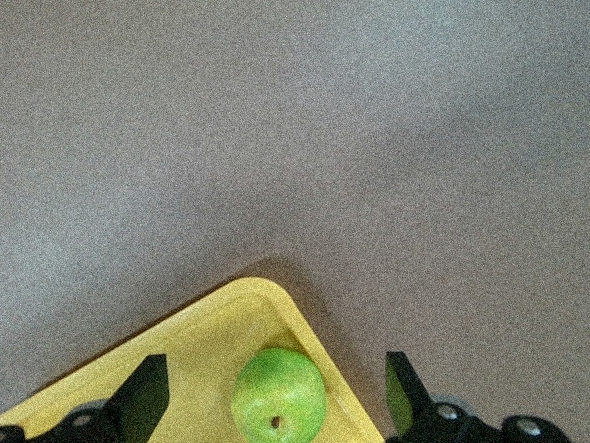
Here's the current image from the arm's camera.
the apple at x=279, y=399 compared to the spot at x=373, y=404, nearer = The apple at x=279, y=399
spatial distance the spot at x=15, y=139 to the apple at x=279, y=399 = 0.306 m
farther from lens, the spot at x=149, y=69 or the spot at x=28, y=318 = The spot at x=28, y=318
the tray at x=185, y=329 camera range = 0.346 m
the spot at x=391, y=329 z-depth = 0.352 m
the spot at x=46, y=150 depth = 0.315 m
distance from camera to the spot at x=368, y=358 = 0.360 m
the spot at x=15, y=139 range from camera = 0.312 m
